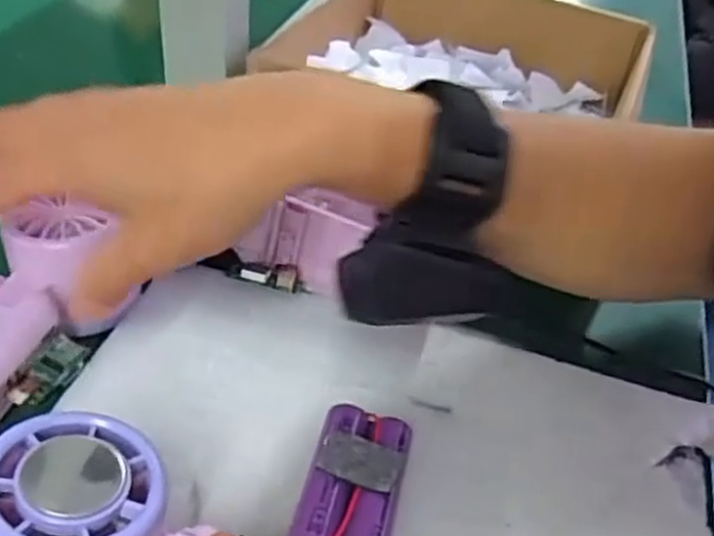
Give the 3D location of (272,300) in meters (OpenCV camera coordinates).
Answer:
(-0.041, 0.017, 0.369)

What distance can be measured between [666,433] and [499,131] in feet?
0.525

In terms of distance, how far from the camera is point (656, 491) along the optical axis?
1.032ft

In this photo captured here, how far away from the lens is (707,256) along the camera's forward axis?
34.2cm

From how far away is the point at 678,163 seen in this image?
1.093 feet

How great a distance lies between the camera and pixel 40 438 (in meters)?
0.235

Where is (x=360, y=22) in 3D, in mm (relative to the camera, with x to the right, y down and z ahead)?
(3, -181, 592)

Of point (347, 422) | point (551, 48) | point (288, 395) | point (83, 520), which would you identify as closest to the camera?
point (83, 520)

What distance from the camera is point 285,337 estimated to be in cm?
35.7

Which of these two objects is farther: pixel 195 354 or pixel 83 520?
pixel 195 354

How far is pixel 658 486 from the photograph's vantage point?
12.47 inches

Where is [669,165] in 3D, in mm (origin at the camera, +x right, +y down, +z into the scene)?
(133, -42, 333)

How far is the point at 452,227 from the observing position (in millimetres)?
305

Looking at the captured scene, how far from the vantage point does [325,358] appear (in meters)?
0.350

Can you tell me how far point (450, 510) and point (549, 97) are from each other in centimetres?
36.2

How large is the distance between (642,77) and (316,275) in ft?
0.972

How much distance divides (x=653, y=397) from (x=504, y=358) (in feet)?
0.240

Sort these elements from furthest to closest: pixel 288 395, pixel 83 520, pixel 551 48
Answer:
pixel 551 48 > pixel 288 395 > pixel 83 520

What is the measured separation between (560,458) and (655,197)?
0.119 metres

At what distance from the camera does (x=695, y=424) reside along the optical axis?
348mm

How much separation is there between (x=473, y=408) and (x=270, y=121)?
0.156m

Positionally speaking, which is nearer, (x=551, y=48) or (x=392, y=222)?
(x=392, y=222)
